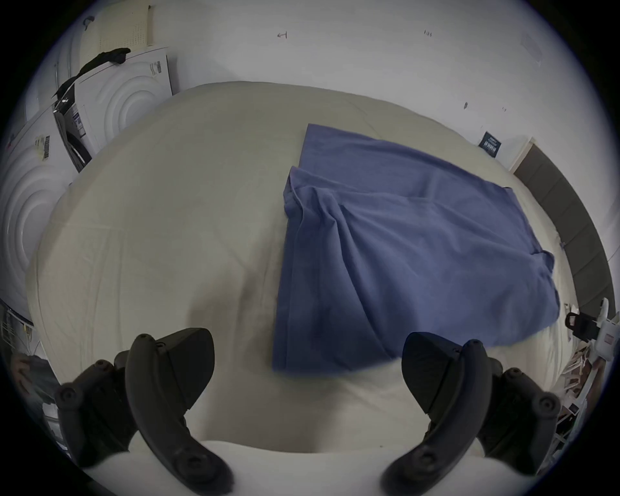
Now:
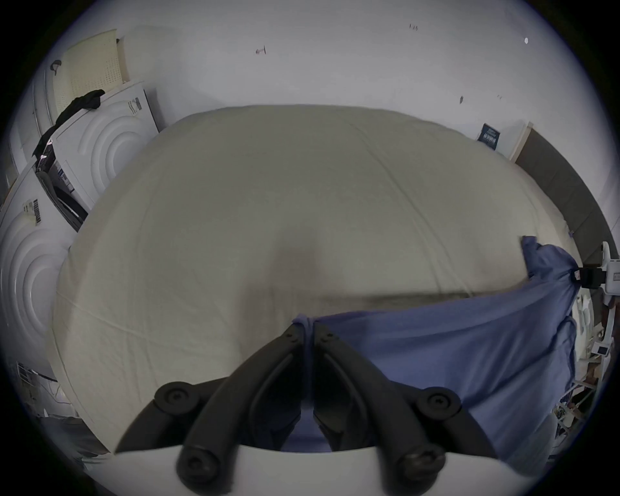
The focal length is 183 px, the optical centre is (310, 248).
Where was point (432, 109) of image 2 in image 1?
[435, 109]
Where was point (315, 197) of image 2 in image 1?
[319, 128]
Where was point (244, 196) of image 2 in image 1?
[253, 122]
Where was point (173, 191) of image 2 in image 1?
[182, 122]
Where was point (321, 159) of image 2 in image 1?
[327, 112]
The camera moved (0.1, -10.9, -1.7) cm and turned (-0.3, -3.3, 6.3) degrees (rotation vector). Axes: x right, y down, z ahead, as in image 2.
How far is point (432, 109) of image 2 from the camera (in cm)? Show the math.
Same point in image 1: (435, 109)
Lens distortion: too large to triangulate
Estimated depth ≈ 60.1 cm
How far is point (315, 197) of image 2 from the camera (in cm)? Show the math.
Same point in image 1: (319, 128)
Lens distortion: too large to triangulate
Estimated depth ≈ 24.9 cm
